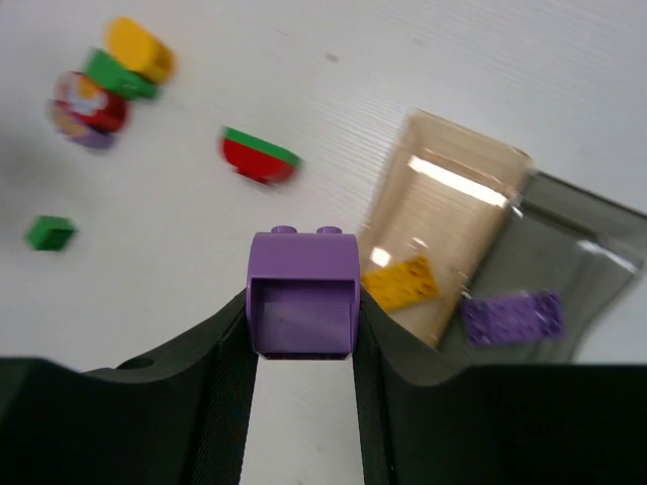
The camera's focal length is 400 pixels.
Query: Work out how far point (414, 183) is from the camera's viewpoint. Answer in inches. Use a full sentence.
Result: From the viewpoint of this photo, point (414, 183) is 12.6 in away.
Query: Could you estimate how far point (31, 291) is from the camera, in inches? Use a full sentence.
Result: The estimated depth of point (31, 291) from the camera is 17.0 in.
Query: What depth would a depth sensor at the camera report for point (523, 343), in inches? Use a full sentence.
Result: In camera coordinates, point (523, 343) has a depth of 11.5 in.
Query: What depth would a depth sensor at the camera report for point (372, 161), in inches? Use a full sentence.
Result: From the lens, point (372, 161) is about 13.1 in away.
Query: depth from camera for point (409, 317)
Answer in inches. Use a full sentence.
Result: Looking through the camera, point (409, 317) is about 12.5 in away.
Query: How far is point (409, 317) located from point (372, 161), in inches? Use a full sentence.
Result: The distance from point (409, 317) to point (372, 161) is 5.2 in.
Query: How much distance separates the camera from point (229, 159), in inches? Use a full sentence.
Result: Point (229, 159) sits 13.2 in from the camera.
